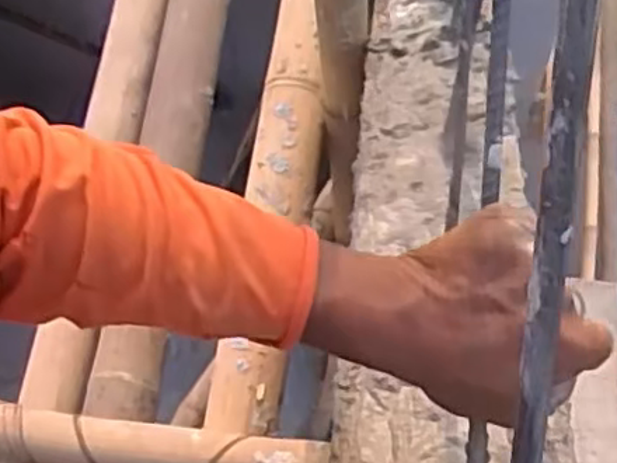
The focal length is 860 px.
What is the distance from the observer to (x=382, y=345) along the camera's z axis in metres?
0.397

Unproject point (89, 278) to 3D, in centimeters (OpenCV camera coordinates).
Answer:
(-9.6, 2.1, 38.3)

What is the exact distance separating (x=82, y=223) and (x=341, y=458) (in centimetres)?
20.8

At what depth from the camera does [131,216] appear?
0.388m

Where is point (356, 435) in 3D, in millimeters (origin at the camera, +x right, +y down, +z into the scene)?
(28, 120, 500)

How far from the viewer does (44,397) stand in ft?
3.209

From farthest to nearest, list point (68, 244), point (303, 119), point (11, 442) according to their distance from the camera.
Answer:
point (303, 119) → point (11, 442) → point (68, 244)

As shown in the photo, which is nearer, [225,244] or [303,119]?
[225,244]

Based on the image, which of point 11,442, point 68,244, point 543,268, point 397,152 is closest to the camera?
point 543,268

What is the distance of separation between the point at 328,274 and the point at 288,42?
70.0 cm

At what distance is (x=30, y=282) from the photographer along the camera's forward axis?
0.388 meters

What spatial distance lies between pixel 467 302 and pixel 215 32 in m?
0.838

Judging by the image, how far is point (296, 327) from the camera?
0.399 meters

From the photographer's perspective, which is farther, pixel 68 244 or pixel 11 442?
pixel 11 442

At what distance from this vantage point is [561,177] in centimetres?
16.7

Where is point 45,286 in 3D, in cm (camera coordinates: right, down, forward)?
(-11.7, 2.5, 38.9)

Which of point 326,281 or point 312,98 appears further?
point 312,98

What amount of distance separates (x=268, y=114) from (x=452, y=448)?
2.054ft

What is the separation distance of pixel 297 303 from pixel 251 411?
55.8 cm

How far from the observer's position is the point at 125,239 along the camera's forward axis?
15.15 inches

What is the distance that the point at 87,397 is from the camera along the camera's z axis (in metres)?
0.980

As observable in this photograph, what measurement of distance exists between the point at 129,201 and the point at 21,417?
0.653 metres

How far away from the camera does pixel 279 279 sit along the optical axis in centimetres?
39.1
